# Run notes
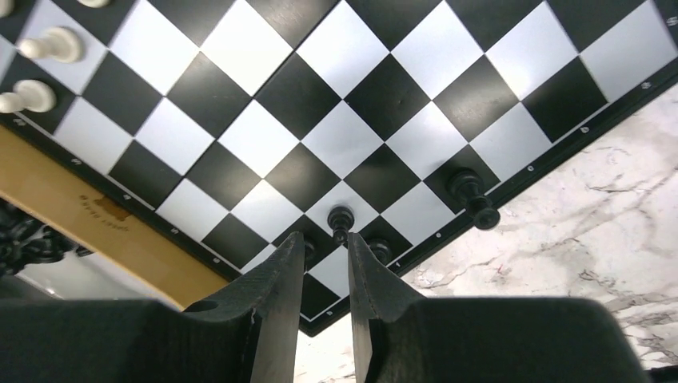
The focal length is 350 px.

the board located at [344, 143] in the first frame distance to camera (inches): 7
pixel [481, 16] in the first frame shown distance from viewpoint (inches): 6
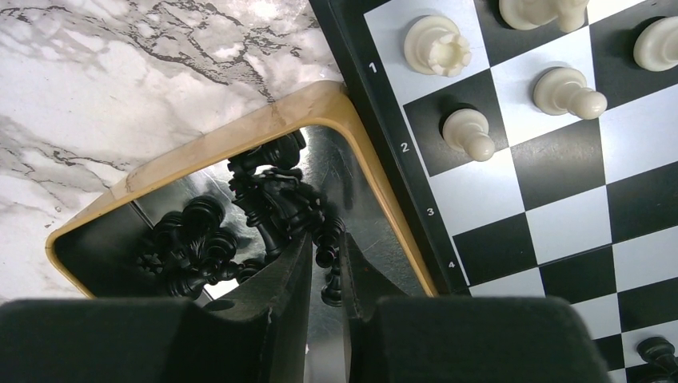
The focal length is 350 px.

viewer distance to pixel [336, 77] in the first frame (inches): 7
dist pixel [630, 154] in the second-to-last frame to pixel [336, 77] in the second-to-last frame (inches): 7
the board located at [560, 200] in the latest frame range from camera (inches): 6
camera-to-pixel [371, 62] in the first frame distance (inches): 7
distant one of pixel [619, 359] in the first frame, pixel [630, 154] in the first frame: pixel [630, 154] in the first frame
